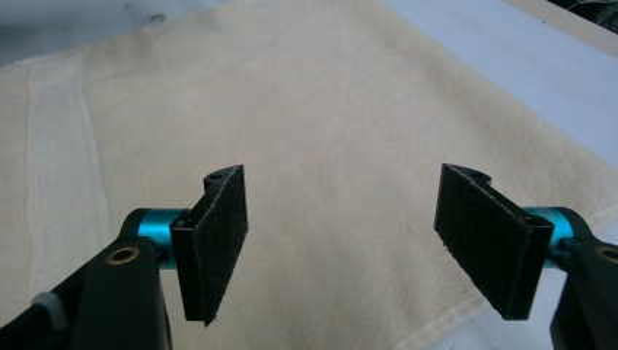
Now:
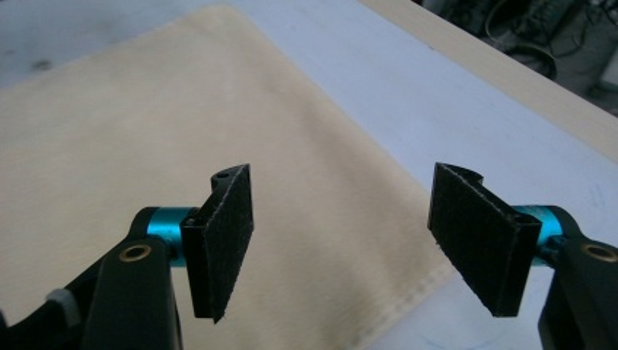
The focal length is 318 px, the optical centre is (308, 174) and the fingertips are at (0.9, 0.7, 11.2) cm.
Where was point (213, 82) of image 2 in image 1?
[329, 36]
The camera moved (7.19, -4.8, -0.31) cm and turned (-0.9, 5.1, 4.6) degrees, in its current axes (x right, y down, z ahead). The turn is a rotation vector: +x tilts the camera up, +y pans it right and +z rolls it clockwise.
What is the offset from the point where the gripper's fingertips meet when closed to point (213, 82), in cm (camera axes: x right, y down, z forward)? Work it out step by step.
Same point in image 1: (329, 36)
Lens distortion: small
With the camera's turn undone = (329, 36) rotated by (0.9, -5.1, -4.6) degrees = (289, 30)
Parallax in x = 289 - 213 = 76 px
Pixels from centre = 289 - 308 = -19 px
Depth = (focal length * move right - pixels from centre * move ahead) / parallax = (318 * 7.19 - (-19) * (-0.31)) / 76 = (2286.42 - 5.89) / 76 = 2280.53 / 76 = 30.0 cm
Right of the camera = (x - centre x) * depth / focal length = (213 - 308) * 30.0 / 318 = -9.0 cm
Down from the camera = (y - centre y) * depth / focal length = (82 - 174) * 30.0 / 318 = -8.7 cm
From the fingertips = (right, down, depth) - fingertips = (-9.0, -8.7, 30.0) - (0.9, 0.7, 11.2) = (-9.9, -9.4, 18.8) cm
Between the fingers? no
